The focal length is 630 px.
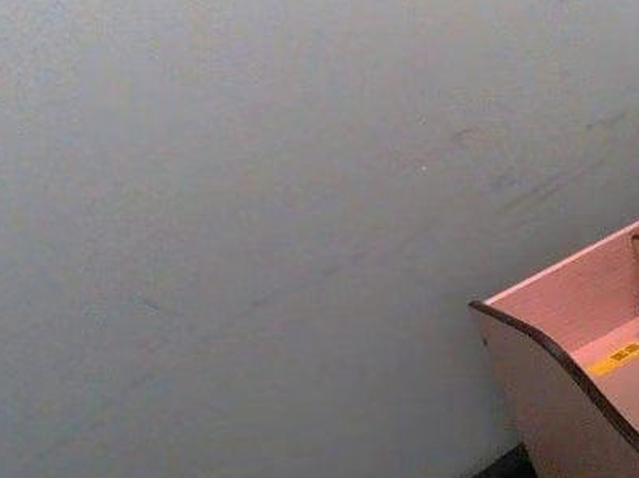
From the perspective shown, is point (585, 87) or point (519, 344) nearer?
point (519, 344)

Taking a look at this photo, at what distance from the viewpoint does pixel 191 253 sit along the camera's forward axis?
1.366 ft

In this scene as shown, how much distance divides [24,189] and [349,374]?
0.239 m

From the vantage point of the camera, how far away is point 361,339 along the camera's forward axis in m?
0.449

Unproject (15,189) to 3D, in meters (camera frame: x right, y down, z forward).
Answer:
(-0.177, -0.029, 0.392)

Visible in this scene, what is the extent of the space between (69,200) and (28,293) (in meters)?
0.061

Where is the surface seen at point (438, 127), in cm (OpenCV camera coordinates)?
(8.4, -7.9, 44.2)

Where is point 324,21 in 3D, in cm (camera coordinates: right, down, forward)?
(0.4, -14.2, 41.7)

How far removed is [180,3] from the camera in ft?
1.307

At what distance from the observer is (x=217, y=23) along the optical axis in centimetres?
40.4

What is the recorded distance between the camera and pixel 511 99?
451mm

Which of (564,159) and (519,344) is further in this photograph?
(564,159)

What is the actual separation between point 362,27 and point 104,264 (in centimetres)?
22.5

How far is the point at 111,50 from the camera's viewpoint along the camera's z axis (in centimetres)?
39.4

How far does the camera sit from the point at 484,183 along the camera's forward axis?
1.490 ft

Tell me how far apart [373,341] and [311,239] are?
0.088 metres

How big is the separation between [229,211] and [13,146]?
128 millimetres

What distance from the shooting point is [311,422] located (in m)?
0.449

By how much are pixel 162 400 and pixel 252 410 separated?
0.194ft

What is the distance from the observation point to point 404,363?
459 millimetres
